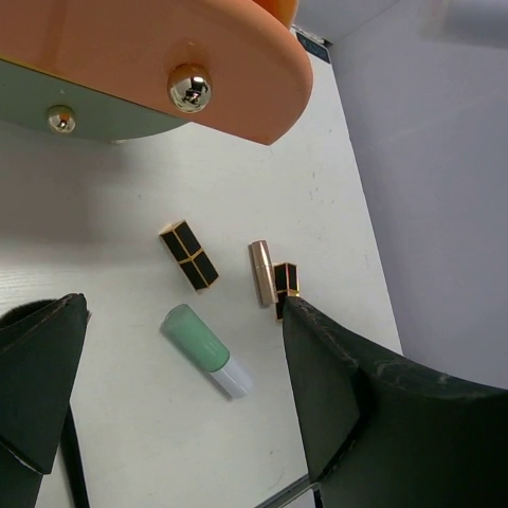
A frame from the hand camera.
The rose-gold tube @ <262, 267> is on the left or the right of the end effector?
Right.
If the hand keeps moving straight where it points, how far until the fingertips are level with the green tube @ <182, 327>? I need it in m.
Approximately 0.120 meters.
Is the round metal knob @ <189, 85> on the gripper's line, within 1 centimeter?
No.
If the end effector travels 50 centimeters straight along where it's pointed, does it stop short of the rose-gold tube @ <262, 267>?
No.
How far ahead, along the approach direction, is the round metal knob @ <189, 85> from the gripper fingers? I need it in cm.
Approximately 10.8 centimeters.
